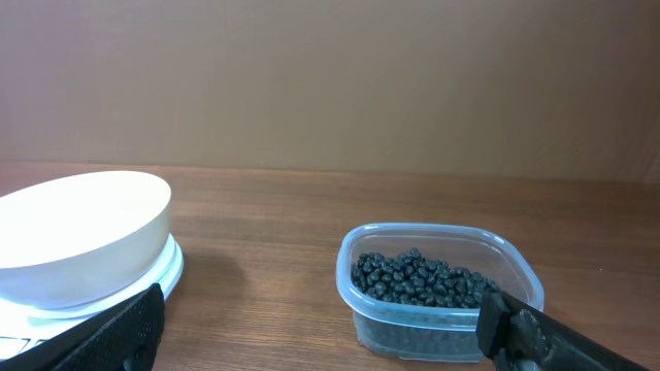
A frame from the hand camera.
Relative to the jaws, the side-to-side position of the bowl at (x=77, y=236) is 27.0 centimeters left.
Measured along the approach axis, the fingertips are short of the bowl at (x=77, y=236) by 22.8 centimeters.
